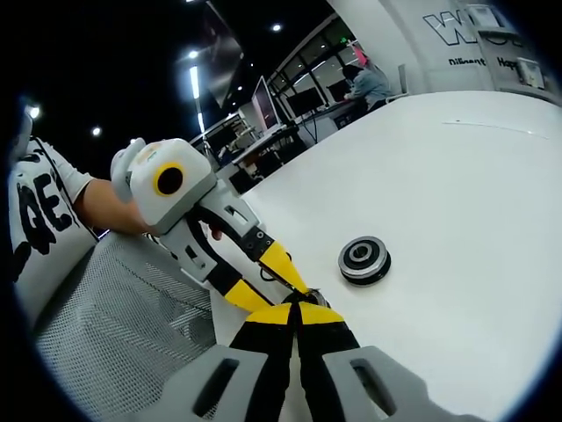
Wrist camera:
What's the camera-distance offset of the surface at (414,275) beyond the surface at (341,326) in inches? Format: JSON
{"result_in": 1.5}
Depth estimate for the surface at (338,115), please. Measure in inches. Format: JSON
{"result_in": 71.7}
What's the camera depth reading for the surface at (407,200) in inches? Format: JSON
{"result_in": 7.1}
What's the z-distance of the surface at (222,69) from the camera in inches? Format: JSON
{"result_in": 22.8}
